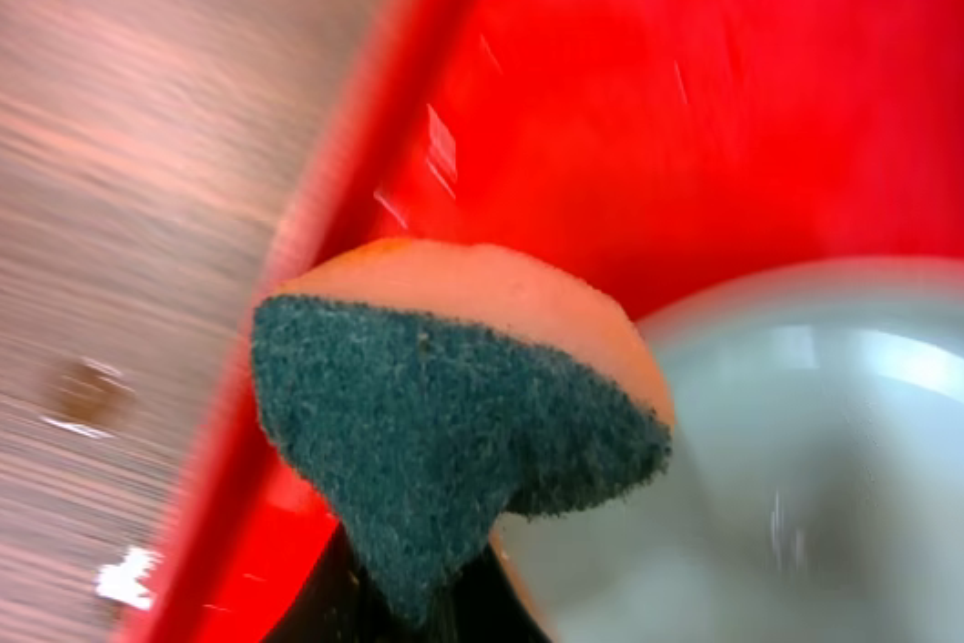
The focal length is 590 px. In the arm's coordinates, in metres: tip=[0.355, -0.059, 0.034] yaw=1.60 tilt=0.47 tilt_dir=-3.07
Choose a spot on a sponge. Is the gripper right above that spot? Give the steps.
Sponge: at (451, 423)
Where the gripper would land: (407, 525)
Error right in the image ≈ 0.006 m
Error up in the image ≈ 0.022 m
Image right, in the arm's axes = (cos(yaw), sin(yaw)) = (cos(1.60), sin(1.60)) = (-0.029, 1.000)
Image up, in the arm's axes = (-sin(yaw), cos(yaw)) = (-1.000, -0.029)
Move = error right × image right + error up × image up = 0.006 × (-0.029, 1.000) + 0.022 × (-1.000, -0.029) = (-0.022, 0.005) m
New position = tip + move = (0.355, -0.059) + (-0.022, 0.005) = (0.333, -0.054) m
Length of the move = √((-0.022)² + 0.005²) = 0.023 m
Lined up (within 0.02 m)? 0.023 ≥ 0.02, so no
